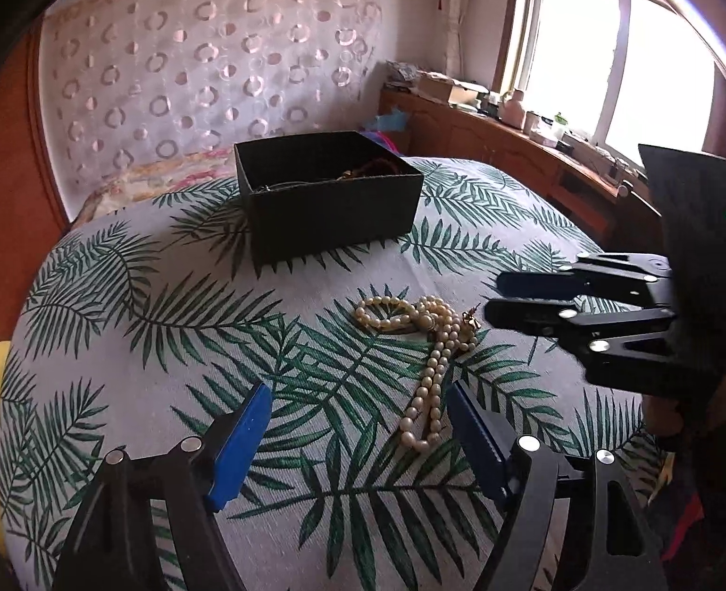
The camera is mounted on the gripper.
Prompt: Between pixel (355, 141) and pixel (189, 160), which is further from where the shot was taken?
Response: pixel (189, 160)

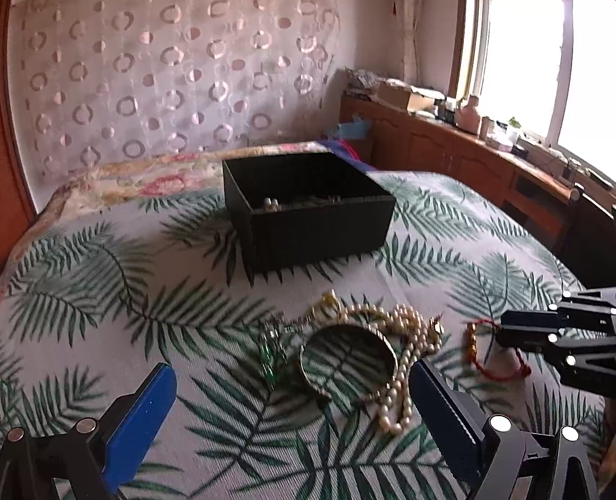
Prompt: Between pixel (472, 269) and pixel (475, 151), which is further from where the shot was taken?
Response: pixel (475, 151)

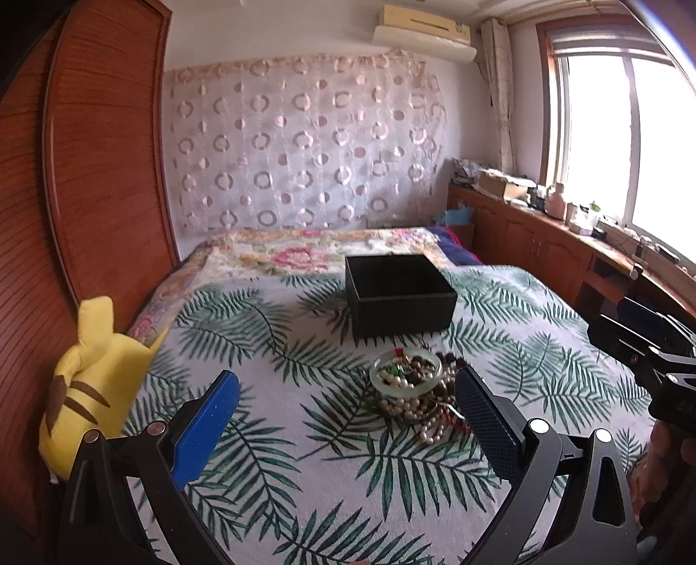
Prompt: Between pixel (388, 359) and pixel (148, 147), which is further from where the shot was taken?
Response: pixel (148, 147)

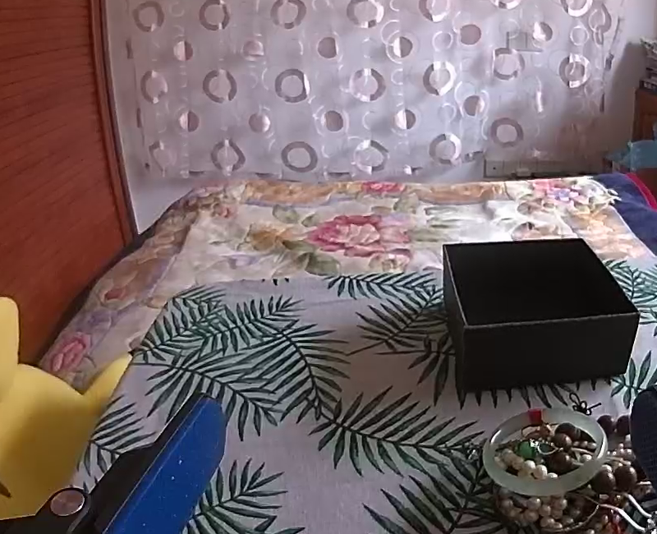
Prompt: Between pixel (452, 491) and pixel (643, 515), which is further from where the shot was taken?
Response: pixel (452, 491)

